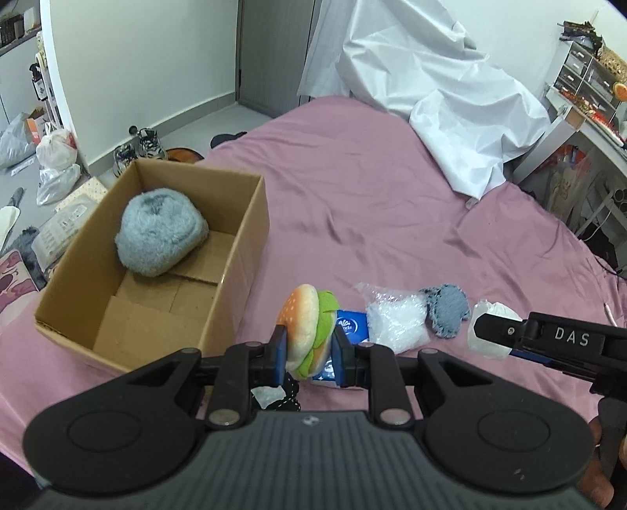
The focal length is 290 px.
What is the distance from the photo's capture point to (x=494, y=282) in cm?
32.9

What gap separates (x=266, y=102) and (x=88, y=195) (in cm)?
99.4

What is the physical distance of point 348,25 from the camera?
49.9cm

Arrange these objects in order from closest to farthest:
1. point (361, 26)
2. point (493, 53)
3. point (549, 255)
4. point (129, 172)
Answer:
1. point (129, 172)
2. point (549, 255)
3. point (361, 26)
4. point (493, 53)

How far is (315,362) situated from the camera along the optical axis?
135 mm

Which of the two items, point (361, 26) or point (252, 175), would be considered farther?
point (361, 26)

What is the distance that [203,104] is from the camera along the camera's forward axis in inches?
50.93

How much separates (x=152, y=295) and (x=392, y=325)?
24.2 cm

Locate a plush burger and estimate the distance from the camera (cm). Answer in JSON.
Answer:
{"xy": [308, 332], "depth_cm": 13.4}

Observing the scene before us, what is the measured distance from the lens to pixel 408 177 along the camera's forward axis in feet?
1.437

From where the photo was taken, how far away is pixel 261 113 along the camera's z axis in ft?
4.627

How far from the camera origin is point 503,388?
6.1cm

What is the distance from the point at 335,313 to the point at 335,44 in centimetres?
74.8

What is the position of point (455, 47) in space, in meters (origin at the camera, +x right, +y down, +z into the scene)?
(0.403, -0.593, 0.567)

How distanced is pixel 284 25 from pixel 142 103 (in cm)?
73.1

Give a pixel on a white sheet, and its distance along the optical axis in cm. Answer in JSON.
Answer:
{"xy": [430, 79], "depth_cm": 58.9}

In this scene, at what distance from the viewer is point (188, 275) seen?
0.289 meters

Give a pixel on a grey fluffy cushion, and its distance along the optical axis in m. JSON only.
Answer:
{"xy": [160, 232], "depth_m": 0.238}

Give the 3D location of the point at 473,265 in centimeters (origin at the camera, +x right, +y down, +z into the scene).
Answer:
(21.8, 0.4, 34.5)

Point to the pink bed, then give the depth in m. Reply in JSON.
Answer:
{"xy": [372, 204], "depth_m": 0.387}

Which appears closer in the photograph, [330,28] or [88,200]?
[330,28]

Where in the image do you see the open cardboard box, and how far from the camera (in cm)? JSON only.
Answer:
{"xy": [250, 244], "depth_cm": 24.9}
